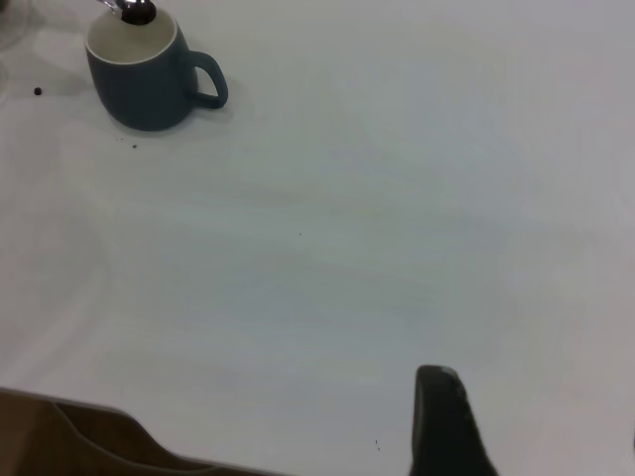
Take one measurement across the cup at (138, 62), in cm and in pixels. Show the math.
Actual size: about 9.0 cm
Opposite edges: (93, 80), (186, 43)
Apparent size = sqrt((186 - 93)^2 + (80 - 43)^2) = 100 px
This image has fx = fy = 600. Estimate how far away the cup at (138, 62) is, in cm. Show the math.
Depth = focal length * actual size / apparent size = 600 * 9.0 / 100 = 54.0 cm
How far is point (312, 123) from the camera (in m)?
0.589
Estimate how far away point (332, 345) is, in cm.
48.0
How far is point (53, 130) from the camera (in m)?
0.589
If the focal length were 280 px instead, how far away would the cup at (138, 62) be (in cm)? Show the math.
Depth = focal length * actual size / apparent size = 280 * 9.0 / 100 = 25.2 cm
